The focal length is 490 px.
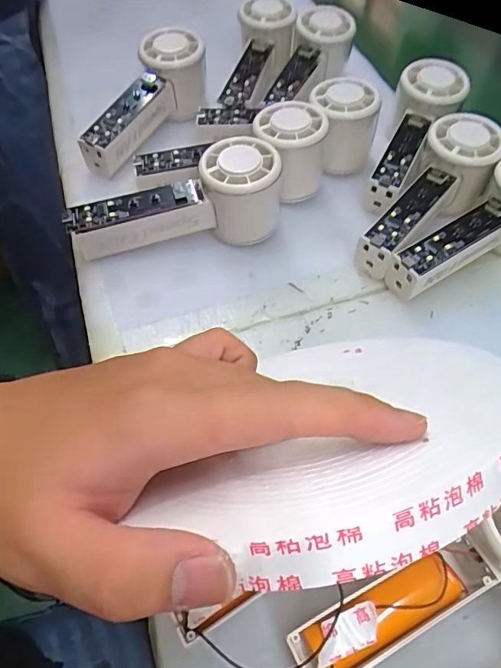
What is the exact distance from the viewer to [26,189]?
593 millimetres

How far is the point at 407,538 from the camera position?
12.1cm

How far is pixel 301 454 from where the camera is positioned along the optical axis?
15.3 cm

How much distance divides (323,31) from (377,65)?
103 mm

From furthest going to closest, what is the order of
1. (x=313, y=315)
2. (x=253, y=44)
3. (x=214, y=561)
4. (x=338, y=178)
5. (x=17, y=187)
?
1. (x=17, y=187)
2. (x=253, y=44)
3. (x=338, y=178)
4. (x=313, y=315)
5. (x=214, y=561)

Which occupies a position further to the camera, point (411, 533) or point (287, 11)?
point (287, 11)

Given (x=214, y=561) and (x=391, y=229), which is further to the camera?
(x=391, y=229)

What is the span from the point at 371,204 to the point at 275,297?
12.5 centimetres

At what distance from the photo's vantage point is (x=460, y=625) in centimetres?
23.9

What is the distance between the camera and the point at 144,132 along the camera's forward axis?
0.435m

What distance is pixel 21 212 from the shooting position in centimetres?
63.3

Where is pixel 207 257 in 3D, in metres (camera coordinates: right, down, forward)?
(-0.032, -0.058, 0.365)

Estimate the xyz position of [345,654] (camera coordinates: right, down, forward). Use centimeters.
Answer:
(4.0, 13.5, 20.5)

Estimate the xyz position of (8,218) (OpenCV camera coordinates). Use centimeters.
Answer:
(-32.6, -15.5, 65.4)

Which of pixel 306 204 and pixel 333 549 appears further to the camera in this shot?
pixel 306 204

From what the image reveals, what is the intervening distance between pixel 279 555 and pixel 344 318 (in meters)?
0.239

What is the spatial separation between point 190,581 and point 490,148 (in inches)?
14.83

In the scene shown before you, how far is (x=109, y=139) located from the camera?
15.44 inches

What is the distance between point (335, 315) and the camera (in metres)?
0.343

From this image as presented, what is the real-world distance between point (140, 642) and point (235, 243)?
31.4 cm

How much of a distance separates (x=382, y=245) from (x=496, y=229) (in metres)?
0.083

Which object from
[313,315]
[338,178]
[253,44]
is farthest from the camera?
[253,44]

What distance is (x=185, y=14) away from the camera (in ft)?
2.150
